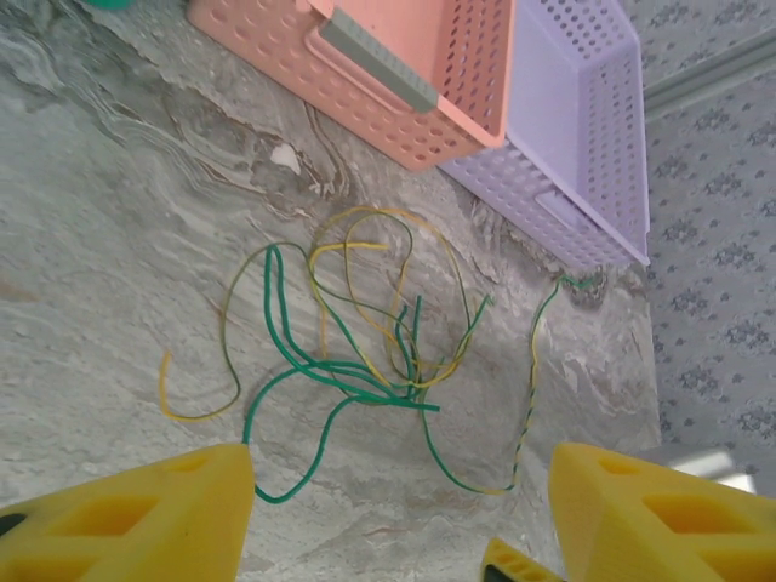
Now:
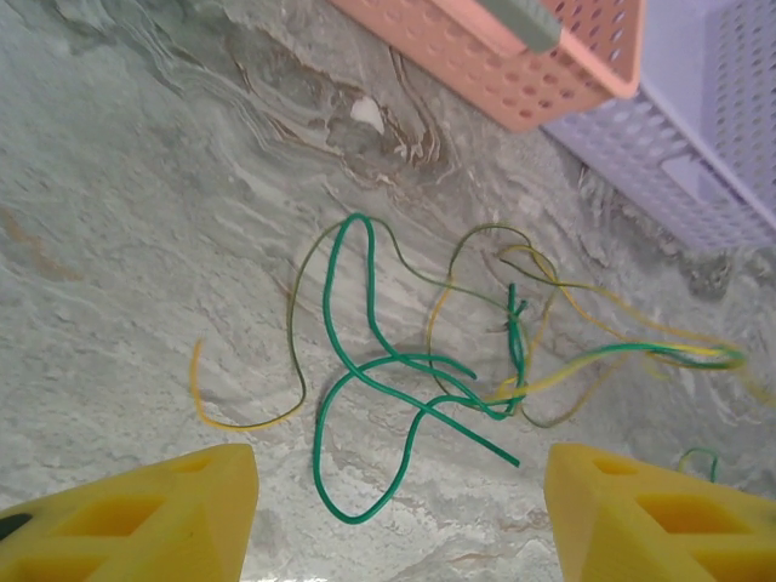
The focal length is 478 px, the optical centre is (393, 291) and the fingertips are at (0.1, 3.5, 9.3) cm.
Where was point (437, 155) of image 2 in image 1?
[346, 192]
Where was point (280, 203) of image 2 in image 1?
[211, 234]
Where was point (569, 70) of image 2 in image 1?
[449, 126]
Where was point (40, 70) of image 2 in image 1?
[1, 125]
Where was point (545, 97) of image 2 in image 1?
[434, 145]
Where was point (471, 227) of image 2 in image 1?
[377, 251]
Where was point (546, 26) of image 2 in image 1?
[425, 94]
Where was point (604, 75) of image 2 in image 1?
[475, 130]
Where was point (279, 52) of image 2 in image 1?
[208, 108]
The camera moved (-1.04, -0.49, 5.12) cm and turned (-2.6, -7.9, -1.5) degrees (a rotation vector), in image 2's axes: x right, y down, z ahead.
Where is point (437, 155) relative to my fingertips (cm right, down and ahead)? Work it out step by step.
Same point in image 1: (346, 192)
Lens distortion: small
Corrected for the turn = (346, 192) rotated by (2.6, 7.9, 1.5) degrees = (415, 169)
Disparity in x = 415 − 437 = -22 px
Pixels from centre = 415 − 393 = 22 px
Depth = (focal length × move right − pixels from centre × move ahead) / disparity = (478 × (-1.04) − 22 × 5.12) / (-22) = (-497.12 − 112.64) / (-22) = -609.76 / (-22) = 27.7 cm
Right of the camera = (x − centre x) × depth / focal length = (437 − 393) × 27.7 / 478 = 2.5 cm
Down from the camera = (y − centre y) × depth / focal length = (155 − 291) × 27.7 / 478 = -7.9 cm
From the fingertips = (right, down, depth) − fingertips = (2.5, -7.9, 27.7) − (0.1, 3.5, 9.3) = (2.4, -11.4, 18.4) cm
Between the fingers? no
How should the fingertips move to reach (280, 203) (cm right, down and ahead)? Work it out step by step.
Same point in image 1: (211, 234)
Lens distortion: small
Corrected for the turn = (211, 234) rotated by (2.6, 7.9, 1.5) degrees = (284, 211)
Disparity in y = 211 − 203 = 8 px, too small to triangulate
Estimated depth ≈ 22.5 cm
Right of the camera = (x − centre x) × depth / focal length = (280 − 393) × 22.5 / 478 = -5.3 cm
Down from the camera = (y − centre y) × depth / focal length = (203 − 291) × 22.5 / 478 = -4.1 cm
From the fingertips = (right, down, depth) − fingertips = (-5.3, -4.1, 22.5) − (0.1, 3.5, 9.3) = (-5.4, -7.6, 13.2) cm
Between the fingers? no
